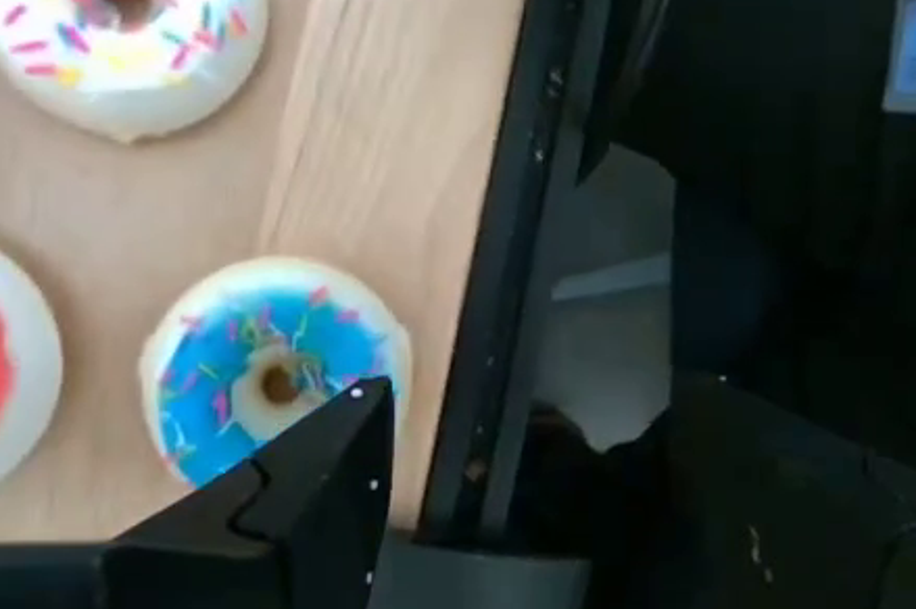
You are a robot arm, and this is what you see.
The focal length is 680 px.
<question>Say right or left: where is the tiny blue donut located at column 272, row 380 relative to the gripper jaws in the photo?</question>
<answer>Left.</answer>
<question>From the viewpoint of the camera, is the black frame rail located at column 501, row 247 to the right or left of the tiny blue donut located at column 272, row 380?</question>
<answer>Right.</answer>
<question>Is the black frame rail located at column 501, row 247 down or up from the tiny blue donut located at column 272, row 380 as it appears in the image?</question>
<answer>Up.</answer>
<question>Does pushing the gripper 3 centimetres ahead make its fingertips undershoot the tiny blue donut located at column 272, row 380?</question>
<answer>No.</answer>
